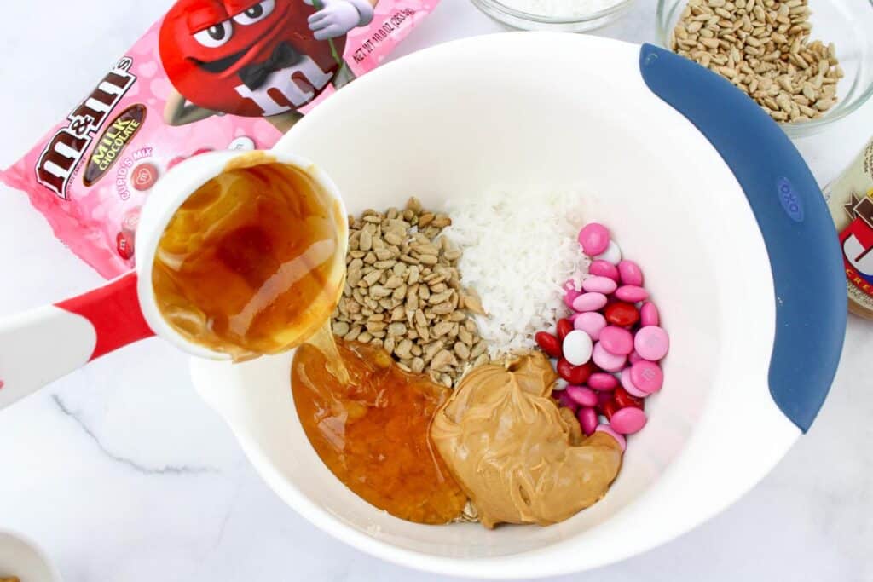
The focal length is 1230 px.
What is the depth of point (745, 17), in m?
0.528
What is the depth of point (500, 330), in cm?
50.6
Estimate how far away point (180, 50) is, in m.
0.522
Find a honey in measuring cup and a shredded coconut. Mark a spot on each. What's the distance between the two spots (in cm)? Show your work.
Honey in measuring cup: at (253, 260), depth ≈ 42.5 cm
Shredded coconut: at (517, 261), depth ≈ 51.1 cm
Offset in the image plane ≈ 9.7 cm
Depth offset = 51.1 - 42.5 = 8.6 cm
Distance = √(offset in the image plane² + depth offset²) = √(9.7² + 8.6²) = 13.0 cm
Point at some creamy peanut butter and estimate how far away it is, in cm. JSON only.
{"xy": [521, 446], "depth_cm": 46.7}
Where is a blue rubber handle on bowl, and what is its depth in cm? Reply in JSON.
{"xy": [776, 222], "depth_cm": 42.5}
